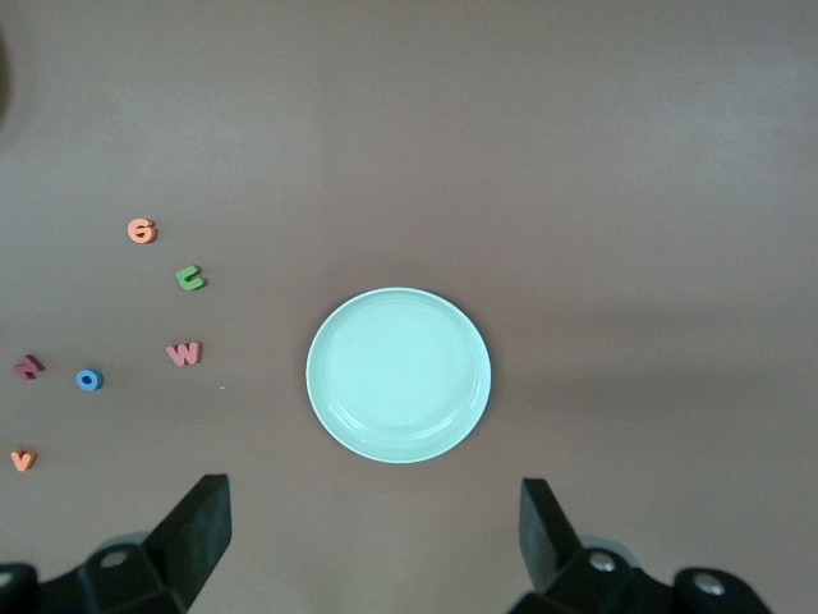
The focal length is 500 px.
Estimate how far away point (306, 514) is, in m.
0.59
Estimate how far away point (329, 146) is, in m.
0.51
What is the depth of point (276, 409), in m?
0.57
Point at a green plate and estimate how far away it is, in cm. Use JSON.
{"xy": [398, 374], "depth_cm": 54.9}
